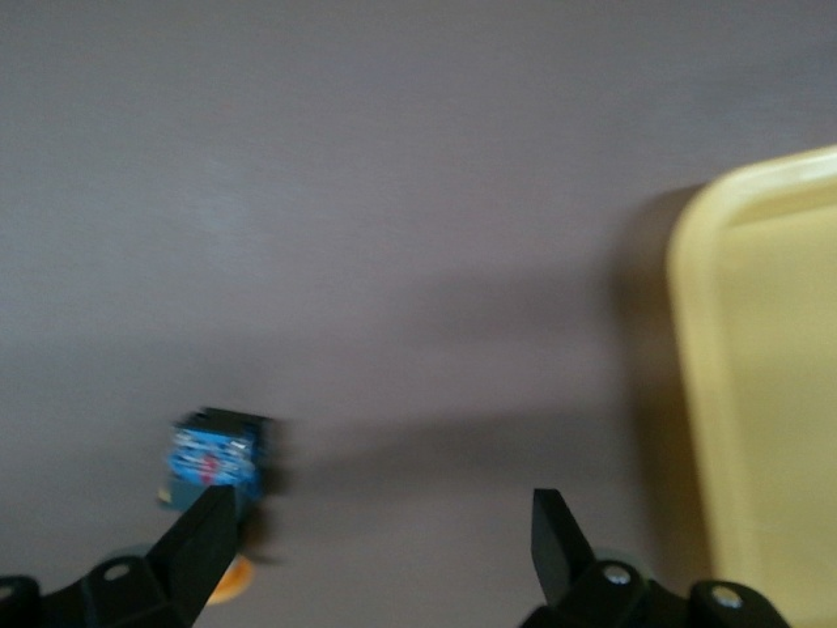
The gap from the gripper tips to the blue-bodied button at x=216, y=455 is around 3.9 inches.
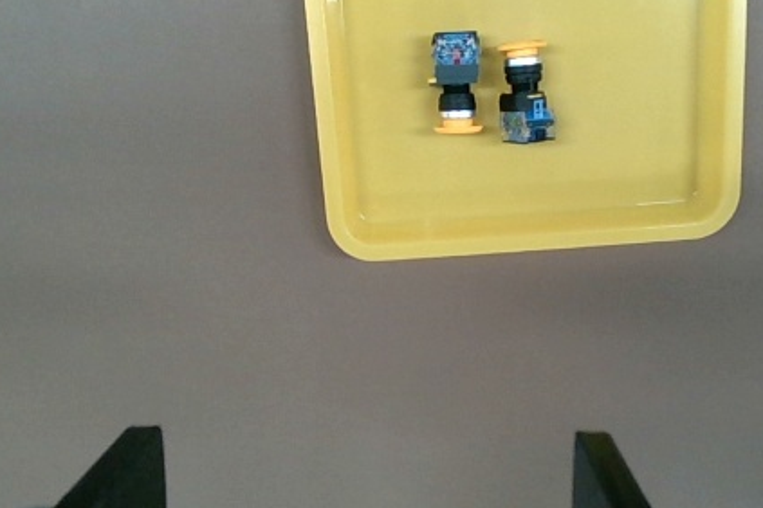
The gap from the gripper tips to the yellow tray at x=525, y=231 is around 16.5 inches.
